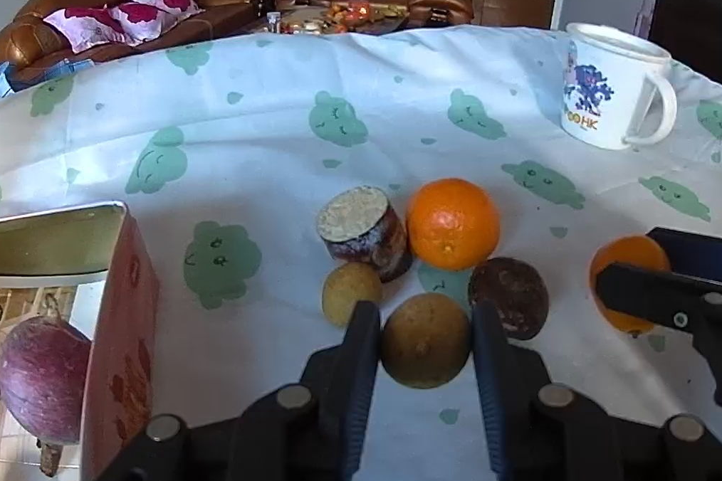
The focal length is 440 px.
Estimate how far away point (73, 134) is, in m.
0.26
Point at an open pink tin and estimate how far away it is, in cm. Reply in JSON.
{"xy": [128, 287], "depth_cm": 14.7}
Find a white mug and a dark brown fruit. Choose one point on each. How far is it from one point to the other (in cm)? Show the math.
White mug: pixel (616, 99), depth ≈ 33.6 cm
Dark brown fruit: pixel (509, 298), depth ≈ 18.1 cm
Difference across the image ≈ 18.0 cm
Depth difference = 33.6 - 18.1 = 15.5 cm
Total distance = √(difference across the image² + depth difference²) = √(18.0² + 15.5²) = 23.8 cm
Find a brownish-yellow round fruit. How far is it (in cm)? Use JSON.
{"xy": [425, 339], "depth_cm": 10.8}
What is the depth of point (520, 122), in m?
0.39
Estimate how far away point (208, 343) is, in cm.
16.9
